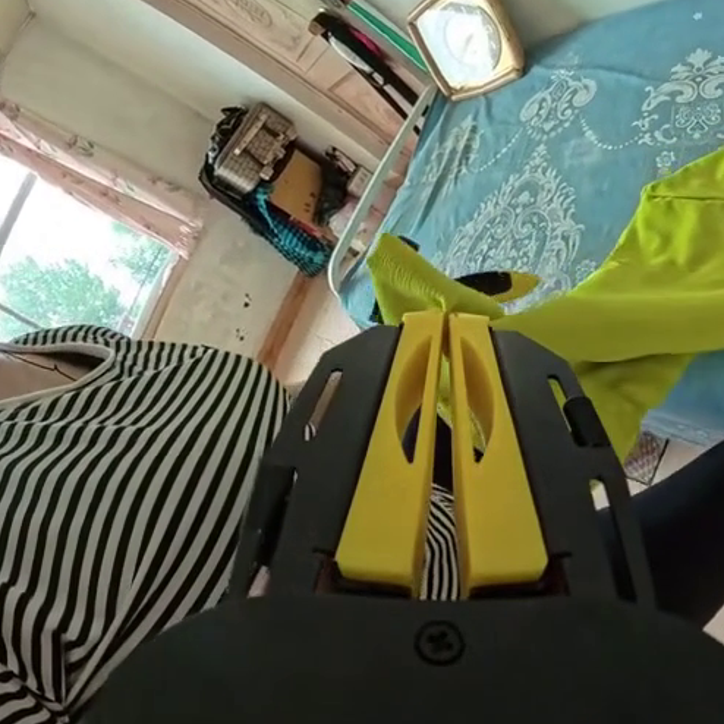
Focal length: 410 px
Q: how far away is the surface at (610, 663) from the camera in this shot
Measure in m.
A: 0.04
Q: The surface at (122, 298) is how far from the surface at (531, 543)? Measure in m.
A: 3.68
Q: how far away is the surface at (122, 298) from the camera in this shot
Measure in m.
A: 3.10
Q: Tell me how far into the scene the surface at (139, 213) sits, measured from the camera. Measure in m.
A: 2.69
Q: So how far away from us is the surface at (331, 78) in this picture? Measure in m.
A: 1.74
